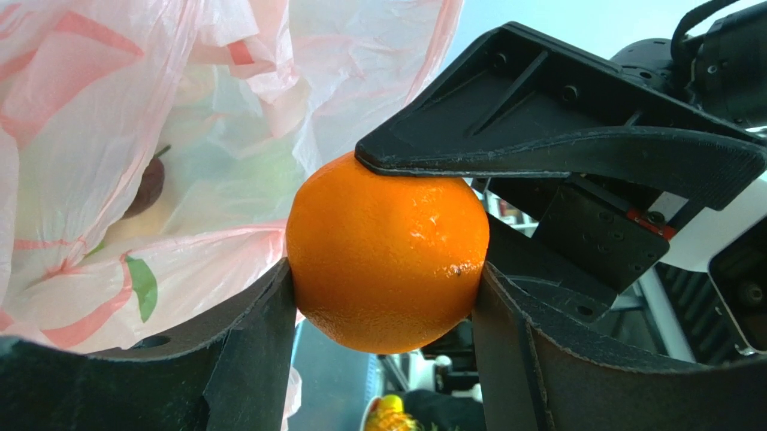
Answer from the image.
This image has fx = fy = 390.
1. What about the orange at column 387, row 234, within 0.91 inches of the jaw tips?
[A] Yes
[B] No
[B] No
